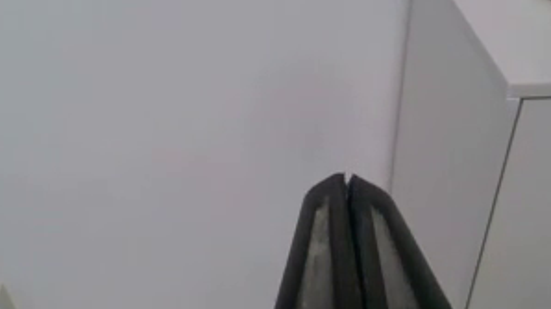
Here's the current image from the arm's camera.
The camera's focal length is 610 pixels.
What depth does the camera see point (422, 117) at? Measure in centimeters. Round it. 48
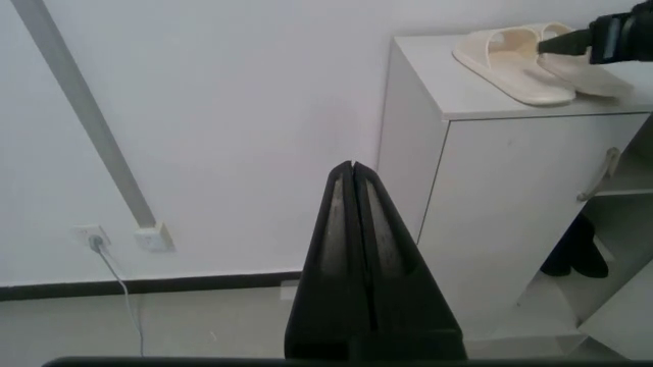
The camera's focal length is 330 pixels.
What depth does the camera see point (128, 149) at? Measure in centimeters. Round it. 56
